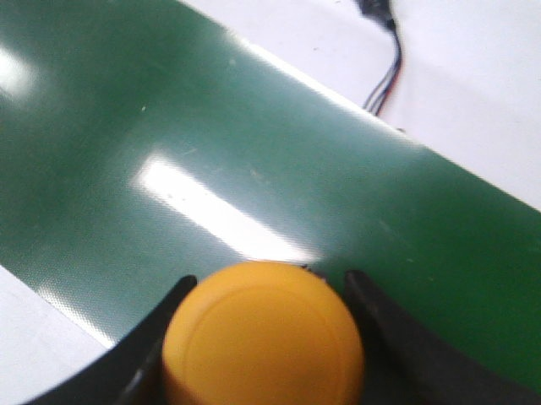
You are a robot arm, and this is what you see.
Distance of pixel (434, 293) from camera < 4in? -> no
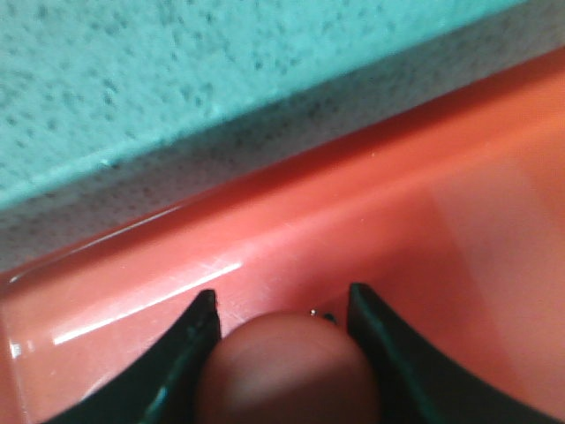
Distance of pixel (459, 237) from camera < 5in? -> no
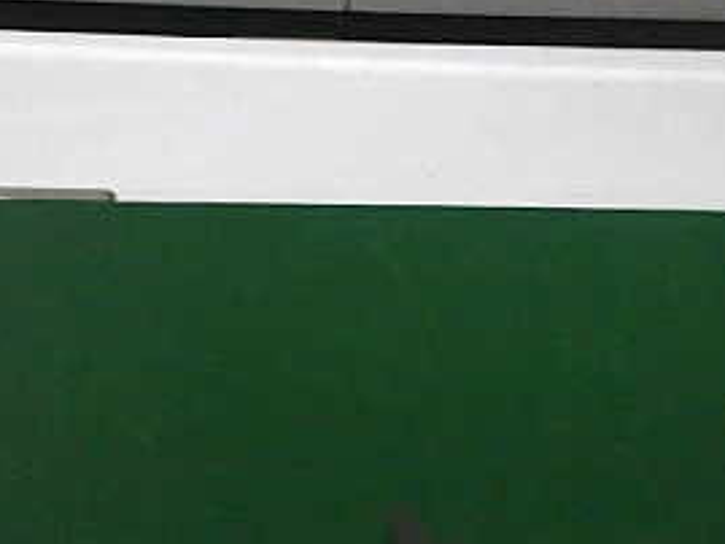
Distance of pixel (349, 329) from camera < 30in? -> yes
